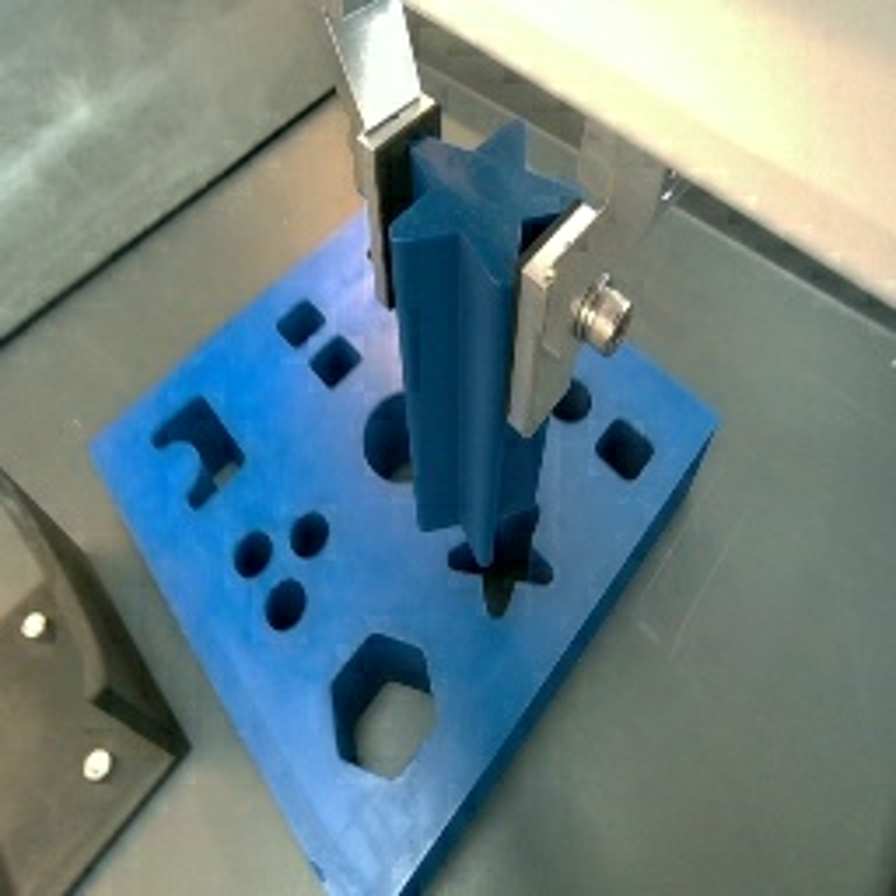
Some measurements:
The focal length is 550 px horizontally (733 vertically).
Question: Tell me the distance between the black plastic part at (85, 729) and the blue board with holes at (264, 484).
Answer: 124 millimetres.

